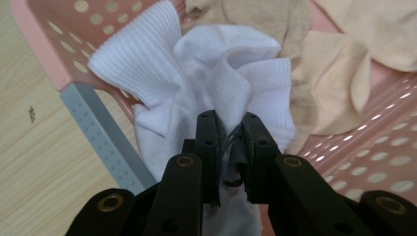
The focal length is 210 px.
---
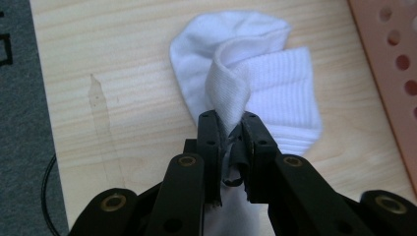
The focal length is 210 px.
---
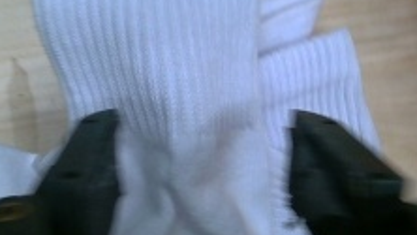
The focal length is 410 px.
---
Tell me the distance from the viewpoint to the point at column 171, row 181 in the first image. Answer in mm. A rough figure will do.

It's 63 mm away.

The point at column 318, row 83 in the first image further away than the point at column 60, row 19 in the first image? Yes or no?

Yes

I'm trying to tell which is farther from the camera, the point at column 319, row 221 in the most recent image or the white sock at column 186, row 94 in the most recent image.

Looks like the white sock at column 186, row 94 in the most recent image.

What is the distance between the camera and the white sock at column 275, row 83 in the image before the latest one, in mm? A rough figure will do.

Approximately 119 mm.

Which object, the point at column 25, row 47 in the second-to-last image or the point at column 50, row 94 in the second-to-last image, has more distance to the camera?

The point at column 25, row 47 in the second-to-last image, by depth.

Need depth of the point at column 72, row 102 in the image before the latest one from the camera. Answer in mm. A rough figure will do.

Roughly 133 mm from the viewpoint.

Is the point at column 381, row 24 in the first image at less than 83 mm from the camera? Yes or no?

No

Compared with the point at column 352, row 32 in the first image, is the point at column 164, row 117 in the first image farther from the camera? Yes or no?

No

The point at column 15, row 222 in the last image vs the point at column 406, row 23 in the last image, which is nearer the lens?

The point at column 15, row 222 in the last image is nearer the lens.

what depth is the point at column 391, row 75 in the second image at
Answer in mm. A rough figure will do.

Estimated at 127 mm.

